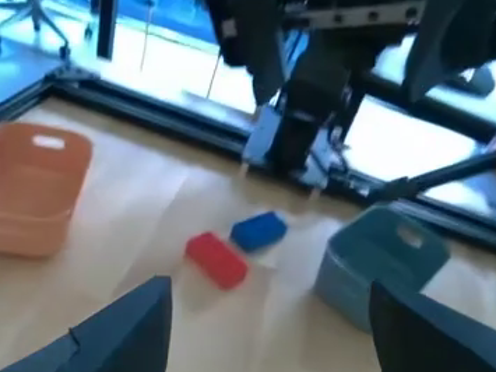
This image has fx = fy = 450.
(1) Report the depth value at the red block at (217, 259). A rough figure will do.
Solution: Approx. 19 inches
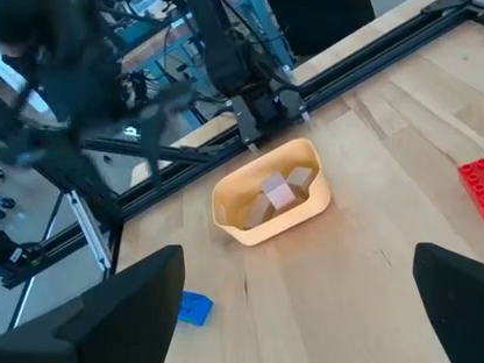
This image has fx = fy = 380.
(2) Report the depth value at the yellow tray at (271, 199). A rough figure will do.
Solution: Approx. 19 inches
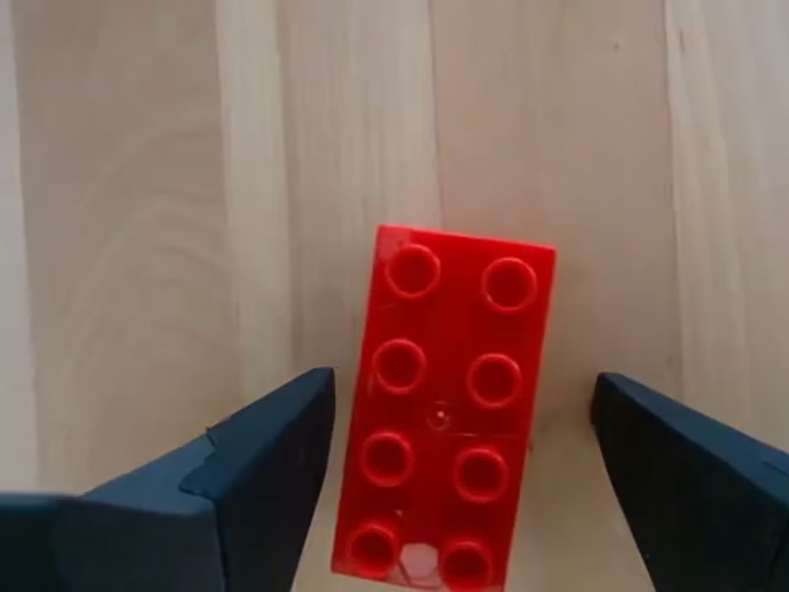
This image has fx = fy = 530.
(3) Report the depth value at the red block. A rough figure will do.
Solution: Approx. 4 inches
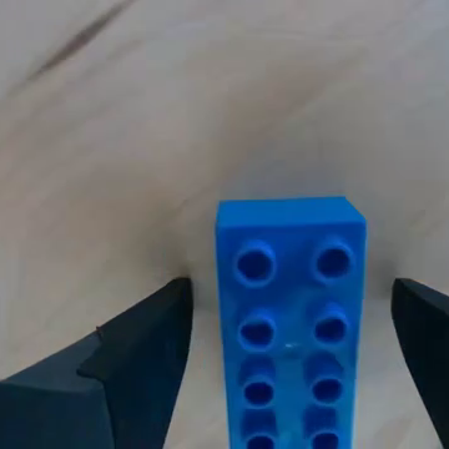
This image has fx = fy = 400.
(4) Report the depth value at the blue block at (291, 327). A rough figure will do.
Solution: Approx. 4 inches
